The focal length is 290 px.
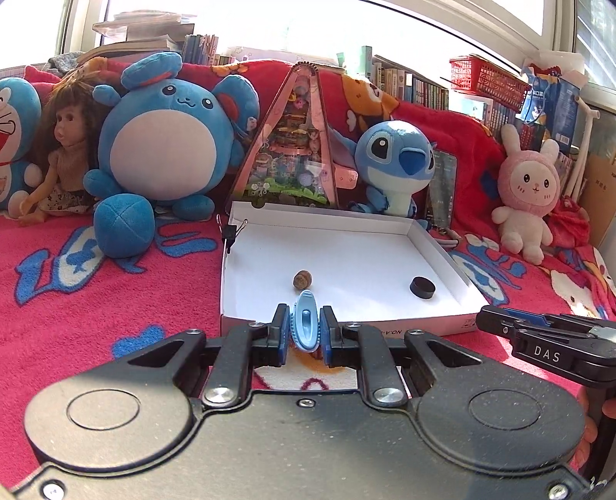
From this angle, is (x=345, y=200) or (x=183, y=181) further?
(x=345, y=200)

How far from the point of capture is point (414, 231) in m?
0.460

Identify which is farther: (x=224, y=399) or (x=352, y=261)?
(x=352, y=261)

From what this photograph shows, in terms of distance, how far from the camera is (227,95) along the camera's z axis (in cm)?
37.1

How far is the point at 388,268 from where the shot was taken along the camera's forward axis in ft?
1.260

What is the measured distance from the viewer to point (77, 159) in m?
0.320

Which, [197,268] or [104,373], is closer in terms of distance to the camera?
[104,373]

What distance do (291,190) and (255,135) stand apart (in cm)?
10.1

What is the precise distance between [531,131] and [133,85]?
0.879 m

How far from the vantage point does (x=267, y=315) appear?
0.267m

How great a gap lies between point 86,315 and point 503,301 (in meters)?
0.534

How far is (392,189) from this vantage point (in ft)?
1.478

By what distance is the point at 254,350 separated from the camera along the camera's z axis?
0.096 m

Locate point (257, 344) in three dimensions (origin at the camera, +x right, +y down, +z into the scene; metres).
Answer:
(-0.017, 0.037, 0.097)

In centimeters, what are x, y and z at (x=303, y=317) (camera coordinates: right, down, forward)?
(-0.1, 3.8, 14.2)

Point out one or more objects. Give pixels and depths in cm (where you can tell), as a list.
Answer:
- shallow white cardboard box (387, 329)
- light blue hair clip (306, 325): 13.9 cm
- red cartoon-print blanket (96, 299): 23.1 cm
- doll (65, 153)

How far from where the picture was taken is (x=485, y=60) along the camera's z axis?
0.470 m

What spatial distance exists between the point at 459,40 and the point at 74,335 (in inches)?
39.22
